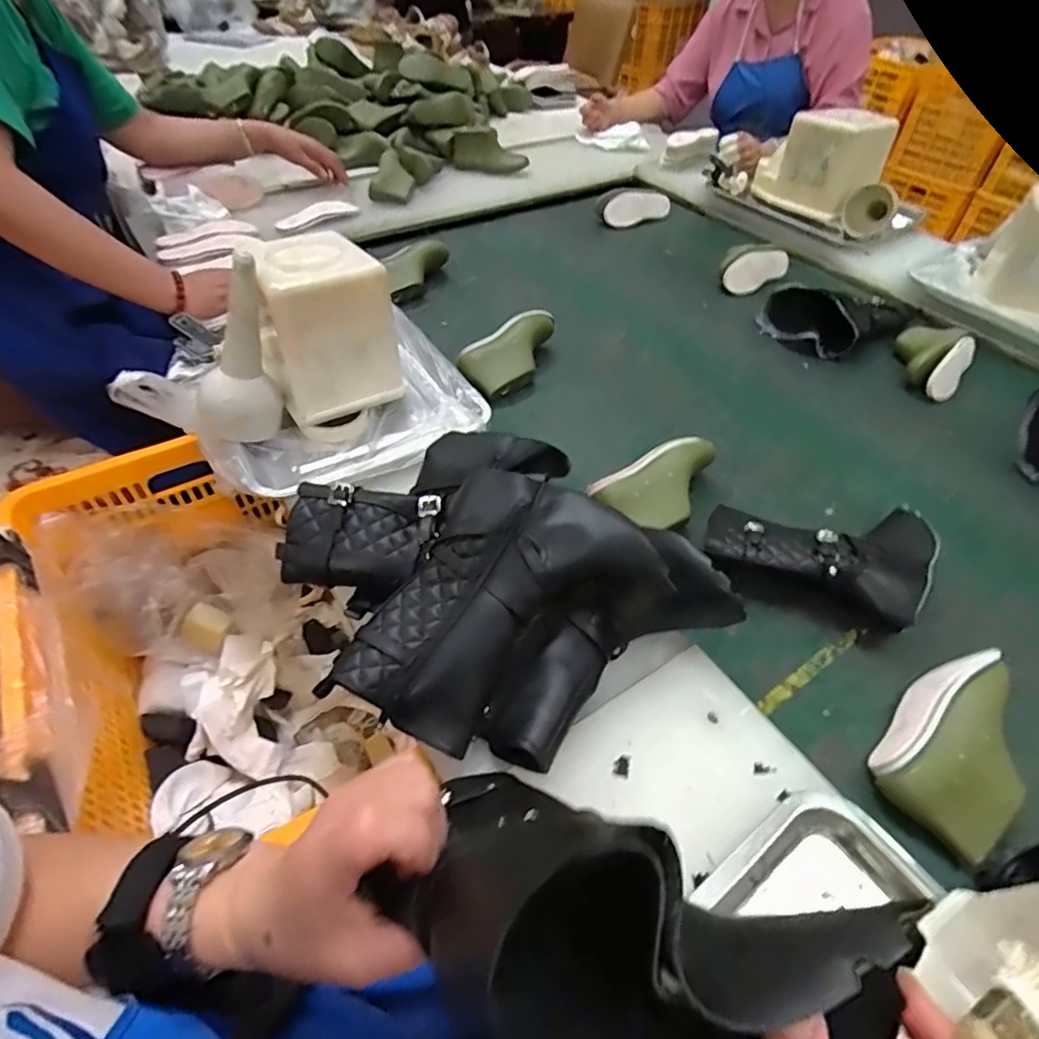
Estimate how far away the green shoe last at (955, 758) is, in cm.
49.0
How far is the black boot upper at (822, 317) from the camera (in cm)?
97.1
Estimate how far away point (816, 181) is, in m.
1.107
